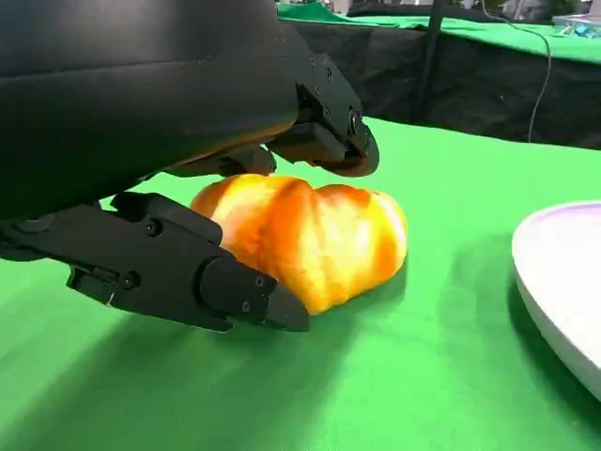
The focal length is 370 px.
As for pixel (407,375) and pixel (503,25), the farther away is pixel (503,25).
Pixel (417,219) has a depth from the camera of 241 mm.
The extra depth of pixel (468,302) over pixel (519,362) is 30 mm.
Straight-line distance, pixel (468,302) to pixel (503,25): 937 mm.
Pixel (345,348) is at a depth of 145 mm.
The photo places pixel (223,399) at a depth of 123 mm.
